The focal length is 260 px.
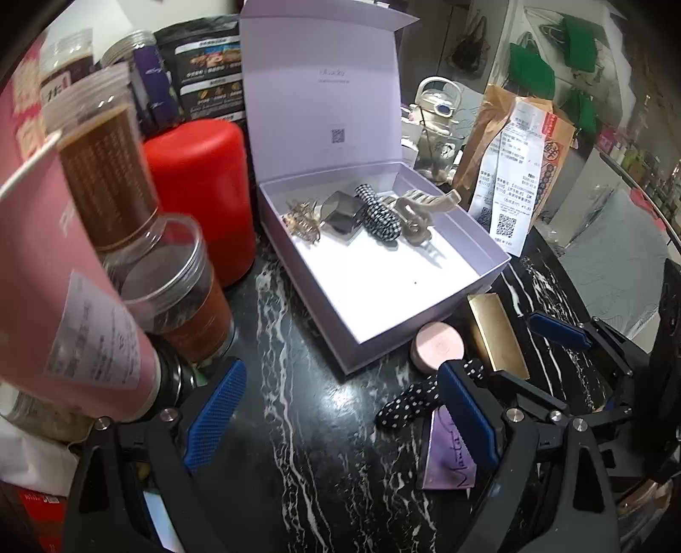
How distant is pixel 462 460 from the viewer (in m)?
0.164

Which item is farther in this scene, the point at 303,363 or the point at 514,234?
the point at 514,234

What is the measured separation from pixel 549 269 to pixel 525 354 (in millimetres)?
219

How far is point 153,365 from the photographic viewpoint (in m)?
0.114

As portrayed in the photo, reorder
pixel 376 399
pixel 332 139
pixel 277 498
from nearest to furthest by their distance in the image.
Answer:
1. pixel 277 498
2. pixel 376 399
3. pixel 332 139

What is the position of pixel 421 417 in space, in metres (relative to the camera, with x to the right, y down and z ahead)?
(0.072, 0.114, 0.202)

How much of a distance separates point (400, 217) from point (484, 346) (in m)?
0.196

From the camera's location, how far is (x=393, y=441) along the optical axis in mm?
188

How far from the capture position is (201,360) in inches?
7.52

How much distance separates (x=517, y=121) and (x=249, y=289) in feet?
1.448

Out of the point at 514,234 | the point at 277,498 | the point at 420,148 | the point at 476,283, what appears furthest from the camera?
the point at 420,148

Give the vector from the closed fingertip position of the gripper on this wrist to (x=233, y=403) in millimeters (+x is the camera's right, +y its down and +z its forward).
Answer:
(-44, 13, -36)

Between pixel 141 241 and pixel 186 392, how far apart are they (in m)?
0.096

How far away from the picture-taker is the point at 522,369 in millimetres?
196

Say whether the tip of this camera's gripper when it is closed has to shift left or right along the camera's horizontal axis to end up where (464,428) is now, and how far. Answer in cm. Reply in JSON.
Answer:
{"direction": "right", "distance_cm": 4.6}

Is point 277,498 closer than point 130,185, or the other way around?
point 130,185

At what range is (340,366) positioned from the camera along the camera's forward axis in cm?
22.5

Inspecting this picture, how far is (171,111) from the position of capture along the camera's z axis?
0.156m

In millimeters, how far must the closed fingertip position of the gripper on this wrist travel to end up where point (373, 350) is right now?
82

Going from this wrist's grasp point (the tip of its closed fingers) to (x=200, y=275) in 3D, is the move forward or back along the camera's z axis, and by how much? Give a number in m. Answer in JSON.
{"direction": "forward", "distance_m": 0.021}

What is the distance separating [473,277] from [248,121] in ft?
1.089

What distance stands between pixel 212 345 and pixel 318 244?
17.1cm

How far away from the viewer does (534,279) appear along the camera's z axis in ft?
1.093

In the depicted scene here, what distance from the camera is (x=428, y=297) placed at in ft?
0.917

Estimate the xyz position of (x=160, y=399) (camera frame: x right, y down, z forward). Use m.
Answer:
(-0.102, 0.064, 0.114)

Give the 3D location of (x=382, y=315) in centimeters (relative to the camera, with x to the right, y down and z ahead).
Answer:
(4.4, 2.8, 25.9)

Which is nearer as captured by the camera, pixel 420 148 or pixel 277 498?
pixel 277 498
